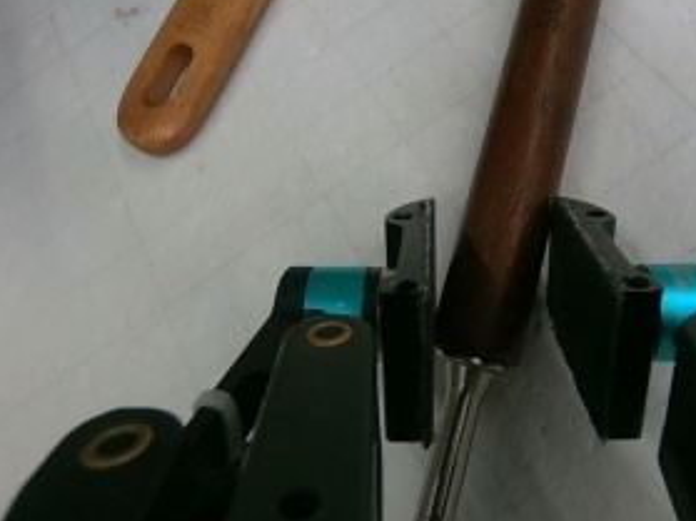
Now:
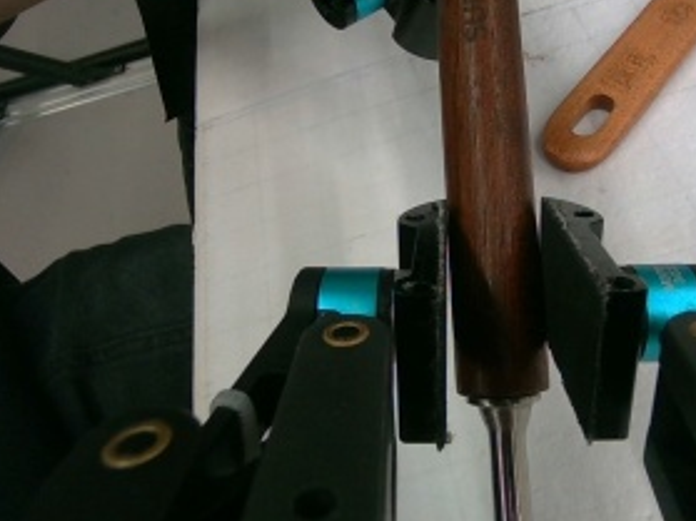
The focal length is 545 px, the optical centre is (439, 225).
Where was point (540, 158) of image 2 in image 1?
[130, 147]
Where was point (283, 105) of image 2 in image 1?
out of view
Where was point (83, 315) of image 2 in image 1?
out of view
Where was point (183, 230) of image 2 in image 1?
out of view
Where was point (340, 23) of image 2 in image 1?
moved
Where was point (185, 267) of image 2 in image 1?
out of view
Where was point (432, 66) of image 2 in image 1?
[16, 58]
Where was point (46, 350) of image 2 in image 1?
out of view
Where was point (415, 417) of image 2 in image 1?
on the gripper
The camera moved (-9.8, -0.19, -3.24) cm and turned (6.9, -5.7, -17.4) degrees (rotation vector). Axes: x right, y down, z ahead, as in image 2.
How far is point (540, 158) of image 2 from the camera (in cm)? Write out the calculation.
In image 1: (130, 147)
Lens distortion: small
With the camera's turn undone = (130, 147) rotated by (-6.9, 5.7, 17.4) degrees = (227, 139)
Disparity in x = 227 - 540 = -313 px
Pixels from centre = 227 - 439 = -212 px
Depth = (focal length × move right - pixels from centre × move ahead) / disparity = (545 × (-9.8) - (-212) × (-3.24)) / (-313) = (-5341 - 686.88) / (-313) = -6027.88 / (-313) = 19.3 cm
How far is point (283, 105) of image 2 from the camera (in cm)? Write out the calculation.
In image 1: out of view, so can't triangulate
Estimated depth ≈ 23.3 cm
